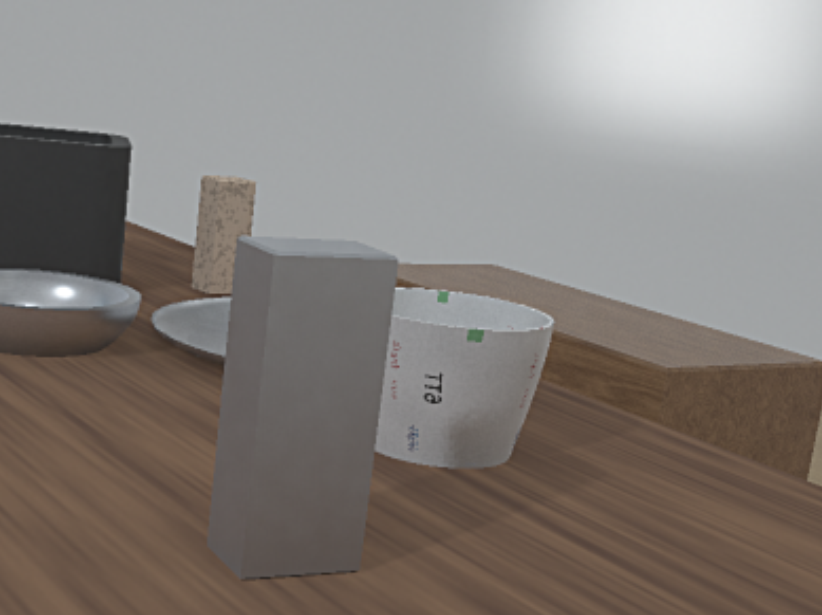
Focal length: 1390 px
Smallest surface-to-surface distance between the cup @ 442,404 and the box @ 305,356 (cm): 8 cm
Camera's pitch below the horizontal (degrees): 10 deg
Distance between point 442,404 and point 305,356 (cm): 11 cm
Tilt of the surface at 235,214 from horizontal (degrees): 90 deg
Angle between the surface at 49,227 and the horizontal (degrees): 90 deg
